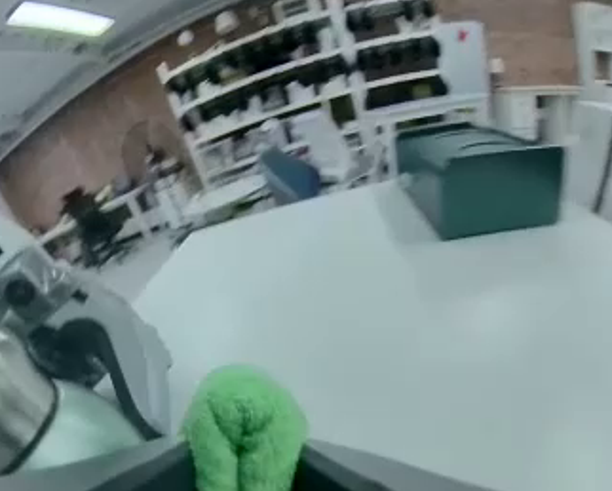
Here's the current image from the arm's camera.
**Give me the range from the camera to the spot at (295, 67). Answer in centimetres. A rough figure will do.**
302 centimetres.

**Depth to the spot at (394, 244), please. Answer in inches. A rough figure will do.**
12 inches.

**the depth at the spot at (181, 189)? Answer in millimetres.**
3650 millimetres.

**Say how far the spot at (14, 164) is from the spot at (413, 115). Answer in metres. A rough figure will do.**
6.42 metres.

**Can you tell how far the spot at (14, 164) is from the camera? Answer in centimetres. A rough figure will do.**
378 centimetres.

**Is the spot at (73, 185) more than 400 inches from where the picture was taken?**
No.

